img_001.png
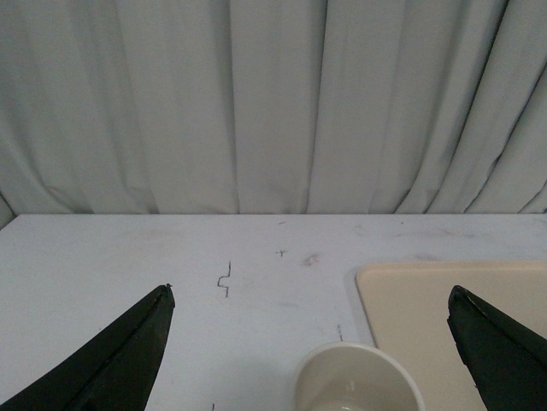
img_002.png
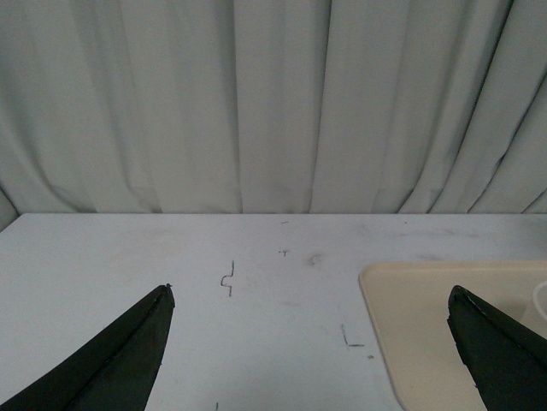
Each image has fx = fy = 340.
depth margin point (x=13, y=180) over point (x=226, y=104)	3.1 inches
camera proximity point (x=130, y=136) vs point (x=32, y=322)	point (x=32, y=322)
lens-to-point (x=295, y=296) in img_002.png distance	17.4 inches
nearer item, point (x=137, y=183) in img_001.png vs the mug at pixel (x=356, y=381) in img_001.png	the mug at pixel (x=356, y=381) in img_001.png
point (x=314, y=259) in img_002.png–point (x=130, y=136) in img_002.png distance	13.2 inches
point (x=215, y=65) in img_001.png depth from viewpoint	17.9 inches
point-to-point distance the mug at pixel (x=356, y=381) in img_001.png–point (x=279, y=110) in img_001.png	13.9 inches
